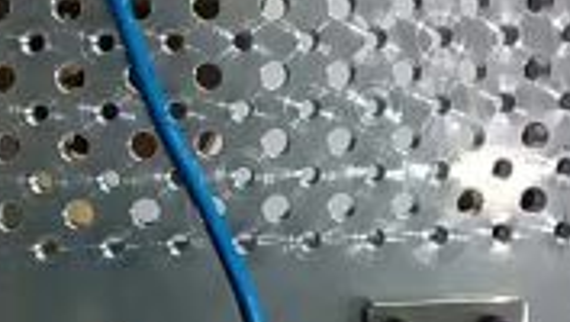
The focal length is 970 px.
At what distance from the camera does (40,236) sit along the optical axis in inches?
11.36

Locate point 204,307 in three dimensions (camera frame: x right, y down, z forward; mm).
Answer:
(-25, 45, 295)

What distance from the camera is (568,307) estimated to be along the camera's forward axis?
0.307m

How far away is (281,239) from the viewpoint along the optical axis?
296mm

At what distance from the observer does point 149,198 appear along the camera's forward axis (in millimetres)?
292

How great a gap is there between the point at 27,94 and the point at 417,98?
0.116 metres

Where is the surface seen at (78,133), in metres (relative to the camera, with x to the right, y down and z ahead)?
(-0.061, -0.008, 0.289)

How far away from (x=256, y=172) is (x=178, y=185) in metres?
0.024

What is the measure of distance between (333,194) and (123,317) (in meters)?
0.074

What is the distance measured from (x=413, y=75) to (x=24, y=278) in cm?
13.3

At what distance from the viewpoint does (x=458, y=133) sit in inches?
11.86

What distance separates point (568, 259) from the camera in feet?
1.005

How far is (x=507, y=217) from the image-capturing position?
0.995ft

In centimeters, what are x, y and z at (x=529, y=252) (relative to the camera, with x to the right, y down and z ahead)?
(7.7, 2.9, 30.5)

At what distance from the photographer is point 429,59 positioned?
29.8 centimetres

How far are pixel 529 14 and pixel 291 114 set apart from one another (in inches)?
3.06

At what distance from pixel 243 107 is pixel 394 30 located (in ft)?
0.166

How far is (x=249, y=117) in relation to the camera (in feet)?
0.963
